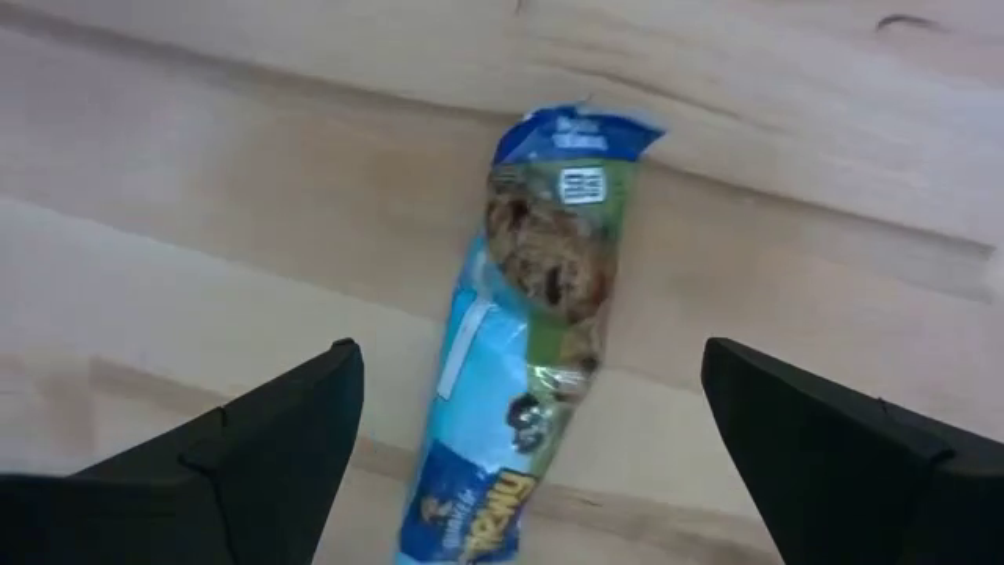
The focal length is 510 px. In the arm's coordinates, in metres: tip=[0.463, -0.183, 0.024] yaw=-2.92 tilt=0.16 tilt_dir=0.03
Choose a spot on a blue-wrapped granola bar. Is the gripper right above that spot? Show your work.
Blue-wrapped granola bar: at (534, 339)
Spot straight below the gripper: (551, 346)
Error right in the image ≈ -0.004 m
Error up in the image ≈ 0.002 m
Image right, in the arm's axes = (cos(yaw), sin(yaw)) = (cos(-2.92), sin(-2.92)) = (-0.976, -0.220)
Image up, in the arm's axes = (-sin(yaw), cos(yaw)) = (0.220, -0.976)
Move = error right * image right + error up * image up = -0.004 * (-0.976, -0.220) + 0.002 * (0.220, -0.976) = (0.004, -0.001) m
Goal = tip + move = (0.463, -0.183) + (0.004, -0.001) = (0.467, -0.184) m
Distance to move = sqrt(0.004^2 + (-0.001)^2) = 0.004 m
Lined up (within 0.02 m)? 0.004 < 0.02, so yes
